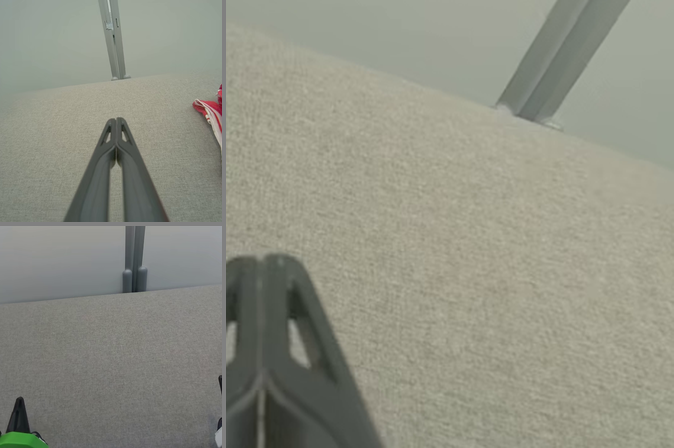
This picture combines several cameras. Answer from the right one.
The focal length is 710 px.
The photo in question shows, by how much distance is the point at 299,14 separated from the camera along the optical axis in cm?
74.0

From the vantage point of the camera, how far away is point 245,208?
280 mm

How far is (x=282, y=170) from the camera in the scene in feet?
1.025

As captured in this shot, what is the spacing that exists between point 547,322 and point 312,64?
0.719 ft

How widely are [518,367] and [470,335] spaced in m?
0.021

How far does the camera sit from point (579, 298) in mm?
337

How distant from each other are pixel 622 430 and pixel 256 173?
0.574 feet

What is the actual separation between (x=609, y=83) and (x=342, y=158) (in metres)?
0.576

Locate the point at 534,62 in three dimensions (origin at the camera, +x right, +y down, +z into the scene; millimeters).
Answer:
(85, -174, 822)

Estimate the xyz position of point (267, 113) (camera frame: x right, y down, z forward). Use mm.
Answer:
(-89, -56, 347)

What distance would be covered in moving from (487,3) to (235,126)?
0.503 meters

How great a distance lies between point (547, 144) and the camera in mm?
483

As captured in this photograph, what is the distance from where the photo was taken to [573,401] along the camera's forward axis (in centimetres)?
28.4

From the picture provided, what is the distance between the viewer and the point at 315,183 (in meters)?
0.315

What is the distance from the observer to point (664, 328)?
350mm

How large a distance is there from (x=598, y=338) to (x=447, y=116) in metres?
0.182

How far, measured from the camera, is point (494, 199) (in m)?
0.376

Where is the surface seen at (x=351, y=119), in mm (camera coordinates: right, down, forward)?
(-52, -56, 382)
